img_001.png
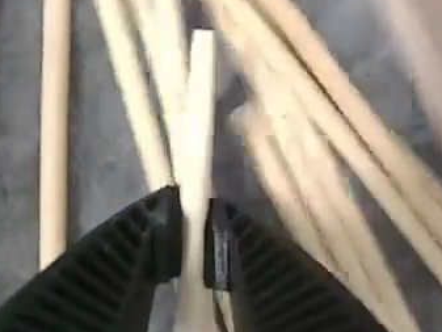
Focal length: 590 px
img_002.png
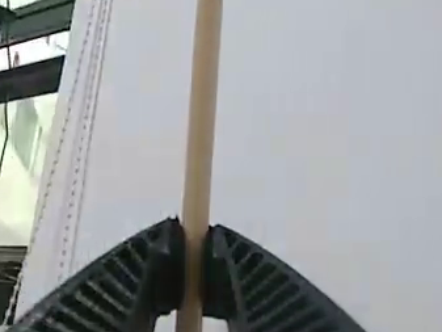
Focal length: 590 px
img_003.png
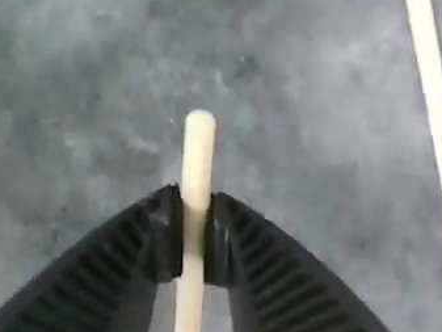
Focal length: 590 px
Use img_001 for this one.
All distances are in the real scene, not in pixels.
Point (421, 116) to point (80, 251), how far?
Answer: It comes to 10.1 cm.
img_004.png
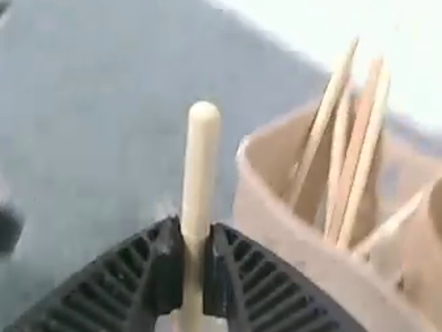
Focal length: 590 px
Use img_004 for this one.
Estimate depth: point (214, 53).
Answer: 55.7 cm from the camera.
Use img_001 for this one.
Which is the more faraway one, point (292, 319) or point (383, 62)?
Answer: My answer is point (383, 62).
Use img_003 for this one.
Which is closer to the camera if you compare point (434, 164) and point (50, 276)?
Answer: The closer one is point (50, 276).
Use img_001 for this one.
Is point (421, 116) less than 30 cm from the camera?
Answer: Yes
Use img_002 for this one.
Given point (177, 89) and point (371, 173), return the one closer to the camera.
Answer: It looks like point (371, 173) is nearer.
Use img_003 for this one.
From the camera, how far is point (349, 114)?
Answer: Close to 16.8 cm.
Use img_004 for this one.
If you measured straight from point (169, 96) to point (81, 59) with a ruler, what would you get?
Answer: Estimated: 9.3 cm.
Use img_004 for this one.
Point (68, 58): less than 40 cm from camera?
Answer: No
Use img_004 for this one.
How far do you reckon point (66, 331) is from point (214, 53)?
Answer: I'd say 48.5 cm.
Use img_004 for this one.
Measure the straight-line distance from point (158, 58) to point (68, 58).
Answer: 7.9 cm
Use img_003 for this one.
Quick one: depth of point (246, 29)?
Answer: The camera is 16.2 cm from point (246, 29).
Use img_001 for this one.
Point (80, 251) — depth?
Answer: Approximately 10.8 cm.
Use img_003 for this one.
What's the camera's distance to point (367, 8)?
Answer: 16.0 cm, roughly.
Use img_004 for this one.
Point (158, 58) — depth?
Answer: 53.9 cm from the camera.
